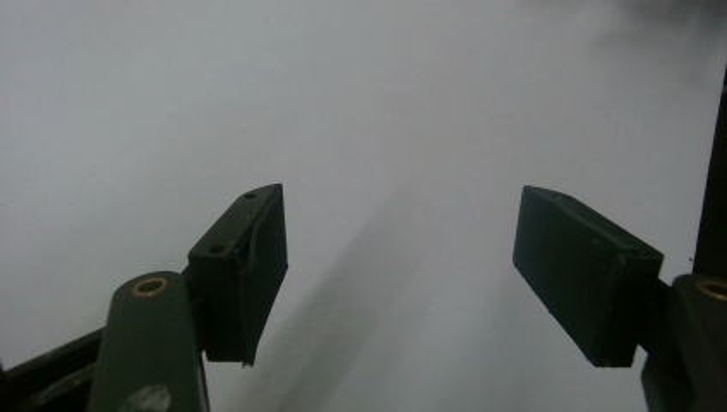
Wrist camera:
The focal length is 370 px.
Distance from the spot at pixel x=419, y=134 to the spot at pixel x=328, y=381, in inches? Digits only. 4.7
Distance from the spot at pixel x=266, y=28 to the spot at pixel x=419, y=320, in inches? Digits only. 7.1
Distance from the spot at pixel x=614, y=198 to the spot at pixel x=220, y=340, in inches? Digits only. 7.4
I wonder if the spot at pixel x=220, y=340 is further away from the camera than the spot at pixel x=419, y=134. Write 1 for yes and 0 for no. 0
Report the depth value at the spot at pixel x=266, y=28. Use inches. Digits only. 8.4
What's the z-distance of the spot at pixel x=614, y=198 from the camera, in inches? Digits only. 7.1
